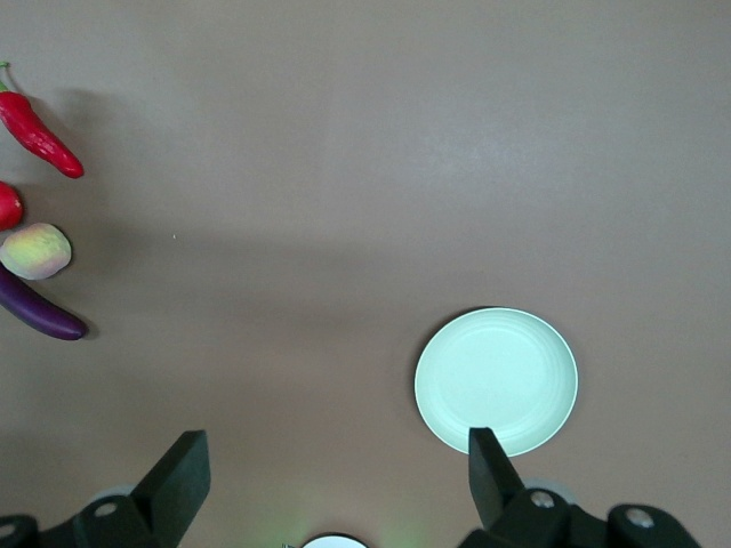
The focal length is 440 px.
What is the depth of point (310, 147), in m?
0.590
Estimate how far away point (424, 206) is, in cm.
59.2
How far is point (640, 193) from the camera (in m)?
0.567
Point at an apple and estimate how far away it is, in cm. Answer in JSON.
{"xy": [6, 206], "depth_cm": 59.0}
